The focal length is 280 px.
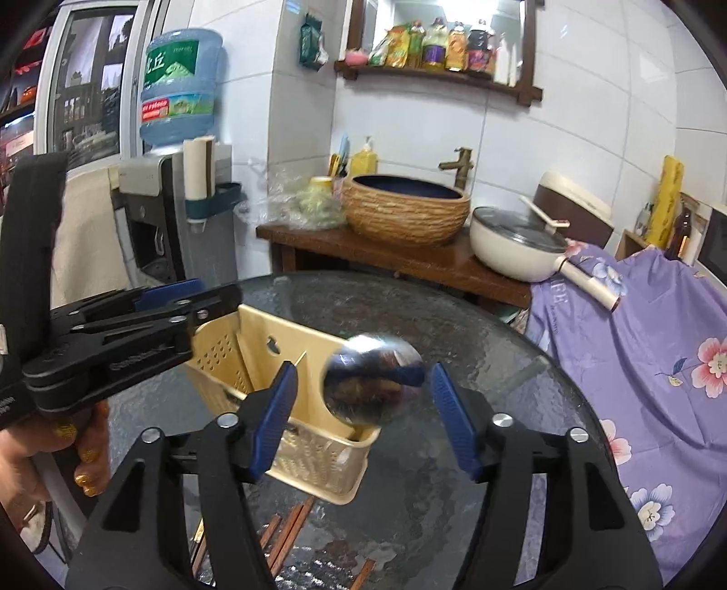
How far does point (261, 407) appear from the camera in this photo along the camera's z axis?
8.1 centimetres

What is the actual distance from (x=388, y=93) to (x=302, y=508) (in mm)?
1179

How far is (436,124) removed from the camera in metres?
0.873

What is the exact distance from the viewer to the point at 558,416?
0.301 meters

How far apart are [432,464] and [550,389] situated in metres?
0.239

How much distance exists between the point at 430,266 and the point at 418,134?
1.940 ft

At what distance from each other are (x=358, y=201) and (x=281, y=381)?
0.662m

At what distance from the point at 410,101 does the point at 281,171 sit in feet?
1.820

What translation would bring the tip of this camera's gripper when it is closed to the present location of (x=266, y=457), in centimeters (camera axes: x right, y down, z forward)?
(-2.9, 1.1, -6.2)

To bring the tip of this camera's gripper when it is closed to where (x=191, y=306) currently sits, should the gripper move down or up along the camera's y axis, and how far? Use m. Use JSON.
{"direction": "up", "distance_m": 0.029}

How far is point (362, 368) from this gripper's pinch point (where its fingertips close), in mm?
19

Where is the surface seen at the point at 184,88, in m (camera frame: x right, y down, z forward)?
(-0.506, -0.580, 0.507)

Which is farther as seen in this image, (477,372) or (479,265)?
(479,265)

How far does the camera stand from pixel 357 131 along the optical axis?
984 millimetres

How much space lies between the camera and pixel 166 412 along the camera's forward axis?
260mm

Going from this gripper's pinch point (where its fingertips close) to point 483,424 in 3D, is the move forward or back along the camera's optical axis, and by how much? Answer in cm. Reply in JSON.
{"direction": "back", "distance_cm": 5.5}

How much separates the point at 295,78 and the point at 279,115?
0.154 m

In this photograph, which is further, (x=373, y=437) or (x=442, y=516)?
(x=442, y=516)

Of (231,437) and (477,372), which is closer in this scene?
(231,437)

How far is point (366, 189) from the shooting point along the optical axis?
668mm

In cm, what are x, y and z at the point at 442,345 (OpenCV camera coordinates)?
(12.7, 8.4, 42.8)

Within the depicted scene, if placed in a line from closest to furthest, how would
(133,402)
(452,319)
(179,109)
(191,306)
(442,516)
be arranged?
(191,306) → (442,516) → (133,402) → (452,319) → (179,109)

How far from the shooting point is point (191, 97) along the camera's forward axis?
53.9cm

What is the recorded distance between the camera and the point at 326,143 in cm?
101.3

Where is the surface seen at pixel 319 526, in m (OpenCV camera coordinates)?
(-0.040, 0.216, 0.189)

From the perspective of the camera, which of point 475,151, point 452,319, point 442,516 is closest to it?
point 442,516

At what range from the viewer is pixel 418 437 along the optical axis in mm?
285
